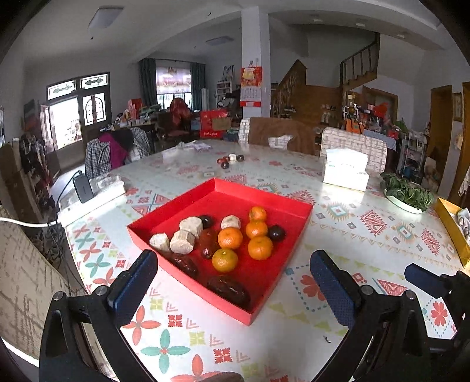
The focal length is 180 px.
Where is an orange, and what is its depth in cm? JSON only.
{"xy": [260, 246], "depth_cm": 23.0}
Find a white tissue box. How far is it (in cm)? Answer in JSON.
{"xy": [338, 175], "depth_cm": 44.3}
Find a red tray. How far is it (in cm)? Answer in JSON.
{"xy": [217, 198], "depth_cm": 39.7}
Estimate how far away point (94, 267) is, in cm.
21.1
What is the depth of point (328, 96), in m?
3.248
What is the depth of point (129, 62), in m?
3.575
